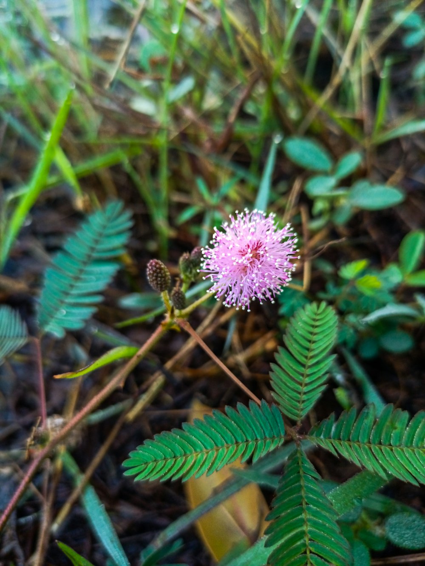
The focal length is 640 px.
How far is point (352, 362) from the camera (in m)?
0.156
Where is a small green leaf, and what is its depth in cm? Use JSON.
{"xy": [102, 361], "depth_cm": 13.2}
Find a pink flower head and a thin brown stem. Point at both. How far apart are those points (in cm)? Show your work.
Pink flower head: at (249, 258), depth ~ 13.3 cm
Thin brown stem: at (215, 358), depth ~ 13.1 cm
Difference in the image plane ~ 2.2 cm
Depth difference = 13.3 - 13.1 = 0.2 cm
Straight-line distance = sqrt(difference in the image plane**2 + depth difference**2) = sqrt(2.2**2 + 0.2**2) = 2.2 cm
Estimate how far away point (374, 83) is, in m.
0.214
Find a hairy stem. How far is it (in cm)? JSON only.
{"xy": [41, 383], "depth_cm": 14.2}
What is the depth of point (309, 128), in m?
0.197
